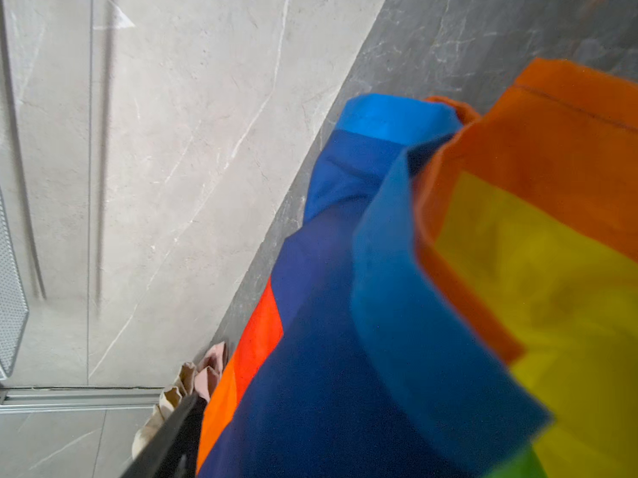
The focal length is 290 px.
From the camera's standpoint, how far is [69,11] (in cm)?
19.9

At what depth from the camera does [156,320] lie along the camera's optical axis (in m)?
0.481

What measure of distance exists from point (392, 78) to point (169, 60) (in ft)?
0.614

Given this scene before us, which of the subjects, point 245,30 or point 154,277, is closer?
point 245,30

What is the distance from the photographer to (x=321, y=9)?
0.249 meters

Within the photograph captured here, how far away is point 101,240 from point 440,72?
1.303ft

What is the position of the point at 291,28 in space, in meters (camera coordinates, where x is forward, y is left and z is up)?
(0.251, 0.025, 0.170)

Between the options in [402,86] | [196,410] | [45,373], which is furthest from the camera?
[45,373]

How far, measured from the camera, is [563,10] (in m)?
0.143

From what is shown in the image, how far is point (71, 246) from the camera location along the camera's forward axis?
1.091 ft

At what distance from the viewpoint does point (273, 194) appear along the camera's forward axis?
0.358m

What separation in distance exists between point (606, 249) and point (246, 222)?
33.2 centimetres

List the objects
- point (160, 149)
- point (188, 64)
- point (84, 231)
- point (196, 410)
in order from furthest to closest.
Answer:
point (84, 231) → point (160, 149) → point (188, 64) → point (196, 410)

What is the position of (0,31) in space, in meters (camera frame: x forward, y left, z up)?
(0.193, 0.242, 0.149)

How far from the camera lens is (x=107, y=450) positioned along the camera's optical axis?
0.579m

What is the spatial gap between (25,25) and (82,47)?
3.7cm

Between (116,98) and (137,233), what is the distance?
6.38 inches

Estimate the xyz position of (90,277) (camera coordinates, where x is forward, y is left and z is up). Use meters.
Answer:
(0.376, 0.330, -0.052)

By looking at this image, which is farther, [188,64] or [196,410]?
[188,64]

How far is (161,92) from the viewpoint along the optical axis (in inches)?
9.94

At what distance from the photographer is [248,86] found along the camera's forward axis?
27.1 cm

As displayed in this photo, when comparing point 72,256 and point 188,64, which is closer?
point 188,64

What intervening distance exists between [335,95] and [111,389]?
75.6 centimetres
